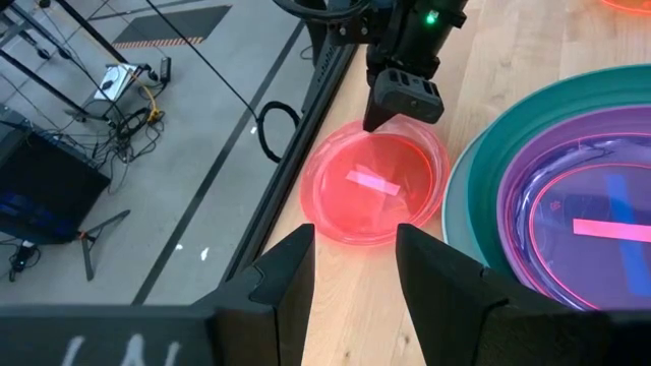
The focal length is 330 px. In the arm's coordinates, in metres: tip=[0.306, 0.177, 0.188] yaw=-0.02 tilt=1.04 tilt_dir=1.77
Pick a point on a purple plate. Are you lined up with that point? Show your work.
Purple plate: pixel (601, 220)
Going straight down, the gripper lands at: (429, 353)
Error right in the image ~ 0.140 m
Error up in the image ~ 0.074 m
Image right, in the arm's axes = (cos(yaw), sin(yaw)) = (cos(-0.02), sin(-0.02)) = (1.000, -0.020)
Image up, in the arm's axes = (-sin(yaw), cos(yaw)) = (0.020, 1.000)
Move = error right * image right + error up * image up = 0.140 * (1.000, -0.020) + 0.074 * (0.020, 1.000) = (0.141, 0.071) m
Target = tip + move = (0.306, 0.177) + (0.141, 0.071) = (0.447, 0.248) m
Length of the move = sqrt(0.141**2 + 0.071**2) = 0.158 m
Lined up (within 0.02 m)? 0.158 >= 0.02, so no
